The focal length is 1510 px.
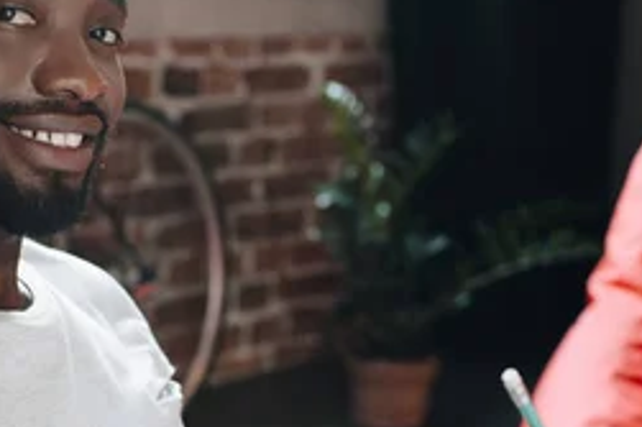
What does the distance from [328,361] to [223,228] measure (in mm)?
583

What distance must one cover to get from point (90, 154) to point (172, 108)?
2301 mm

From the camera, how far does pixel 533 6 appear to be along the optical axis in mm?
3900

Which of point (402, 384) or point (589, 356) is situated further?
point (402, 384)

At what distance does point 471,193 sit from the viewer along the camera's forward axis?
3.91 m

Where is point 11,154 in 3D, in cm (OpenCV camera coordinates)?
(-21, -4, 103)

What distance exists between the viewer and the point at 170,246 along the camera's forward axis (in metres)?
3.42

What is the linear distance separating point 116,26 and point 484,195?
9.38 ft

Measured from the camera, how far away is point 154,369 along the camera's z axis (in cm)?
118

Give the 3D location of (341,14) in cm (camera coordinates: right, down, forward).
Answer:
(5, -49, 376)

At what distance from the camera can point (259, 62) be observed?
355 centimetres

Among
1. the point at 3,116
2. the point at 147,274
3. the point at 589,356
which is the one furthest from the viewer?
the point at 147,274

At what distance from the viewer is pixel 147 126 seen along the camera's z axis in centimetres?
325

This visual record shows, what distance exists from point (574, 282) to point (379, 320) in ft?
2.95

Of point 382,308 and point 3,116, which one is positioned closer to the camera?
point 3,116

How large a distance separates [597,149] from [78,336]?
3189 millimetres

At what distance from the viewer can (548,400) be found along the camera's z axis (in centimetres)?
208

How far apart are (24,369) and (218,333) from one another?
93.9 inches

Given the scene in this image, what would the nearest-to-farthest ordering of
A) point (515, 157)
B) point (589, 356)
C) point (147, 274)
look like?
point (589, 356)
point (147, 274)
point (515, 157)

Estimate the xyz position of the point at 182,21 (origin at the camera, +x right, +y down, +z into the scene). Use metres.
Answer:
(-0.31, -0.43, 3.33)

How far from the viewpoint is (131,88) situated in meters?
3.26

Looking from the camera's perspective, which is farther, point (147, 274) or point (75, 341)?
point (147, 274)

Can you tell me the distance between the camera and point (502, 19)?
378cm
